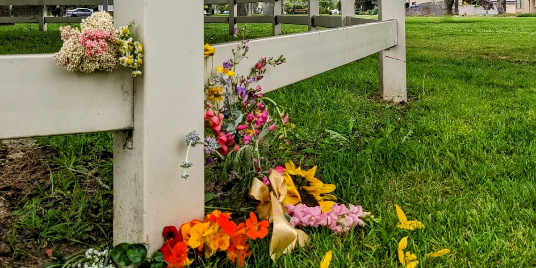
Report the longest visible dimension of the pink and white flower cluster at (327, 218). 0.14 m
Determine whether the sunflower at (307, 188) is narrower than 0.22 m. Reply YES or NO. YES
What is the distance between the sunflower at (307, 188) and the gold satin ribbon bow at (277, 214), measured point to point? 0.17 m
